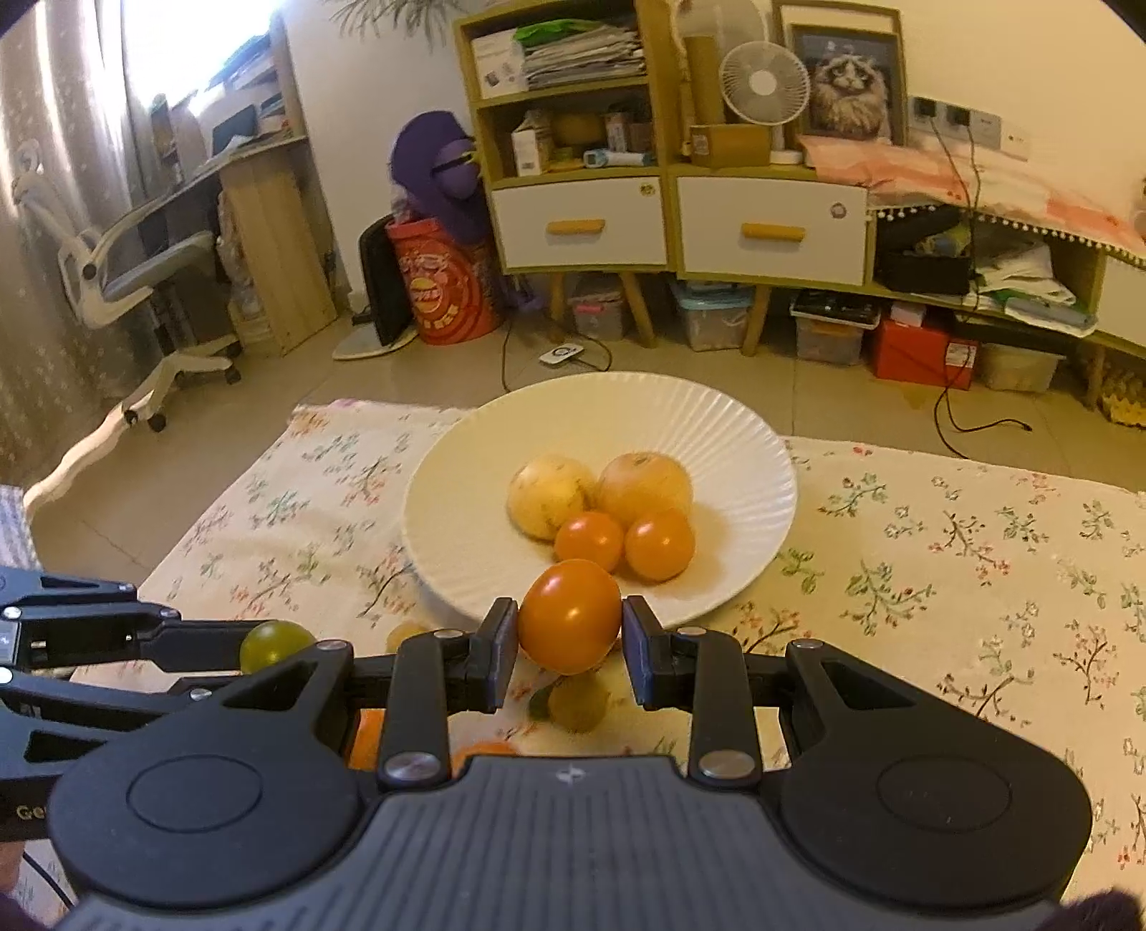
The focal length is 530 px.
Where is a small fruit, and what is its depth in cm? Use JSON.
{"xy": [594, 538], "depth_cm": 25.7}
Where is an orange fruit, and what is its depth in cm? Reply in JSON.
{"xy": [571, 612], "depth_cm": 13.6}
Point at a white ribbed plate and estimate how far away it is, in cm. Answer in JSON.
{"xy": [463, 544], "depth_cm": 27.7}
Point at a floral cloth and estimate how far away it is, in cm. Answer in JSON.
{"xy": [996, 586], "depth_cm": 21.9}
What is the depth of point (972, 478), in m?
0.283
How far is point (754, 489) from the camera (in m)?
0.271
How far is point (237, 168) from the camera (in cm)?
119.3
